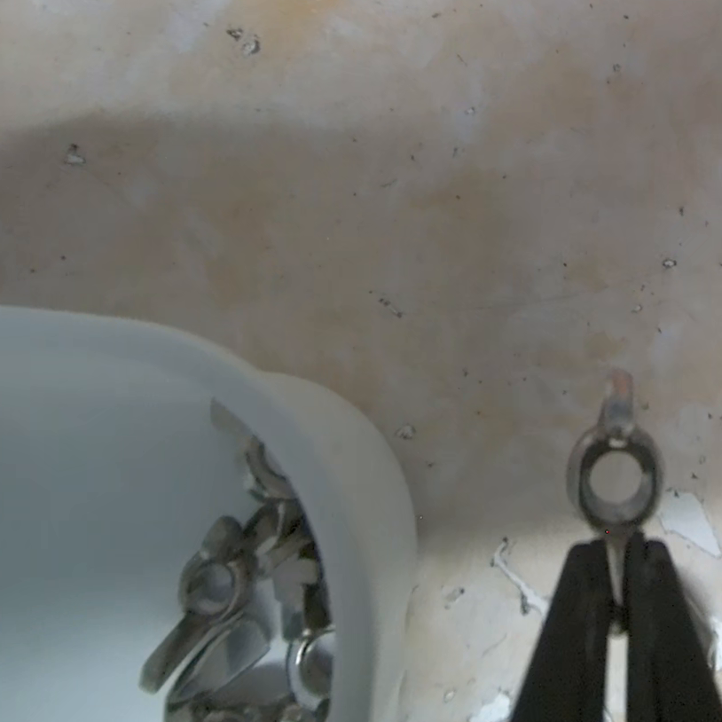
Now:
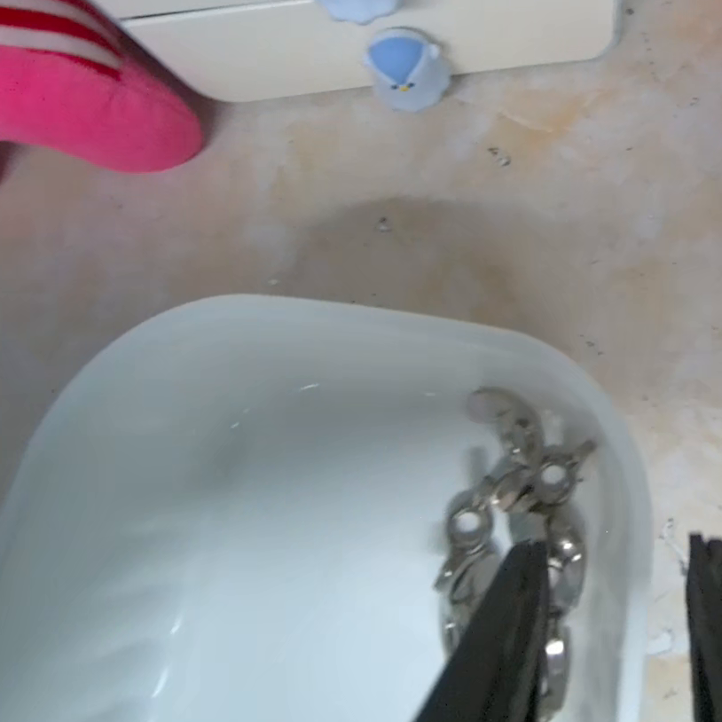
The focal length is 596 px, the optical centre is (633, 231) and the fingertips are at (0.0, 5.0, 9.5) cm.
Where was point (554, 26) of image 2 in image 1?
out of view
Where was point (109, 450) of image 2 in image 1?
out of view
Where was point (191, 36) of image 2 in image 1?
out of view
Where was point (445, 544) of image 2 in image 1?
[180, 614]
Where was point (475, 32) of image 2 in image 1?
out of view
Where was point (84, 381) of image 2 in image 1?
out of view
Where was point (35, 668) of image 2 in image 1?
out of view
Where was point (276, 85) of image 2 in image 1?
out of view
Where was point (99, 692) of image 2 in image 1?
out of view
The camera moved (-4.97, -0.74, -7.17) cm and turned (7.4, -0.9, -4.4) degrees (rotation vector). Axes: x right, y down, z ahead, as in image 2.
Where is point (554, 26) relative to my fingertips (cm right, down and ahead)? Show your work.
Same point in image 1: out of view, so can't triangulate
Depth by eye ≈ 23.9 cm
Right of the camera ≈ -3.1 cm
Down from the camera ≈ -7.7 cm
Offset = (right, down, depth) − fingertips = (-3.1, -7.7, 23.9) − (0.0, 5.0, 9.5) = (-3.1, -12.7, 14.4) cm
Between the fingers? no
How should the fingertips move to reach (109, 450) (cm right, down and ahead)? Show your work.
Same point in image 1: out of view, so can't triangulate
Depth by eye ≈ 17.2 cm
Right of the camera ≈ -15.2 cm
Down from the camera ≈ 5.9 cm
Offset = (right, down, depth) − fingertips = (-15.2, 5.9, 17.2) − (0.0, 5.0, 9.5) = (-15.2, 0.9, 7.7) cm
Between the fingers? no
